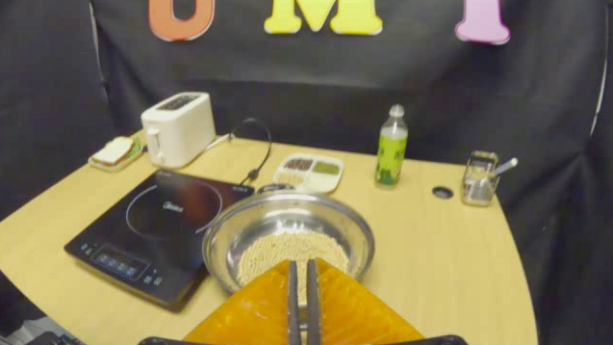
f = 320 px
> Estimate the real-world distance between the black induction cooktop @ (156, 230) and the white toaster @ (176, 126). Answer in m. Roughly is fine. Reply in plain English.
The direct distance between the black induction cooktop @ (156, 230) and the white toaster @ (176, 126) works out to 0.36 metres.
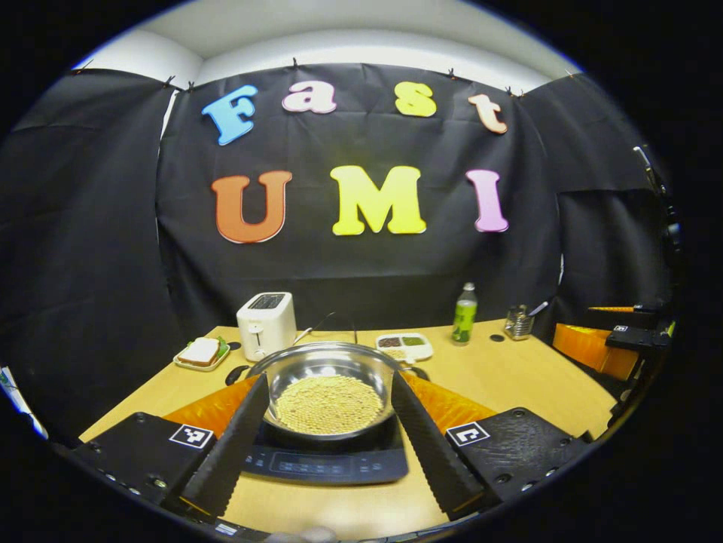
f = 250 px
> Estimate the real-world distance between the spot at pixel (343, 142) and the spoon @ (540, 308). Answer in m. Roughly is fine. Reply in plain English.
The direct distance between the spot at pixel (343, 142) and the spoon @ (540, 308) works out to 0.92 metres.
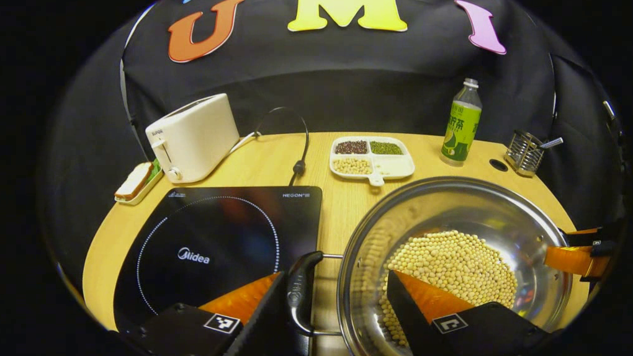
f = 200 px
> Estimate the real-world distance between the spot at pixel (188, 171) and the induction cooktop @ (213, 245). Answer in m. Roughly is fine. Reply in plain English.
The direct distance between the spot at pixel (188, 171) and the induction cooktop @ (213, 245) works out to 0.24 metres.
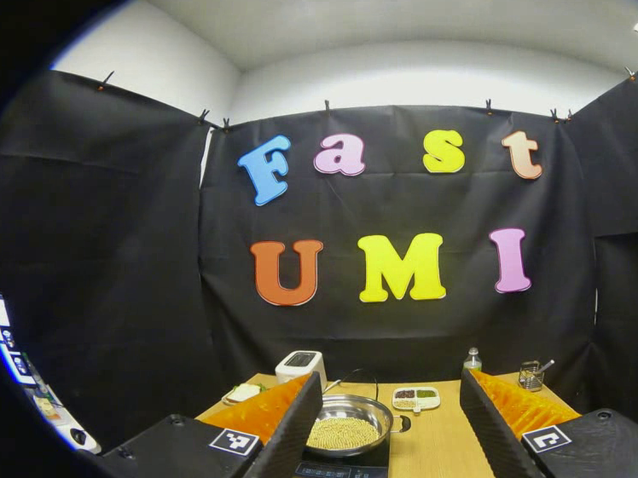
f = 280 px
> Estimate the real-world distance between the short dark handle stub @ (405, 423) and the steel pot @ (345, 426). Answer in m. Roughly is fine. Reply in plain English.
The direct distance between the short dark handle stub @ (405, 423) and the steel pot @ (345, 426) works out to 0.15 metres.
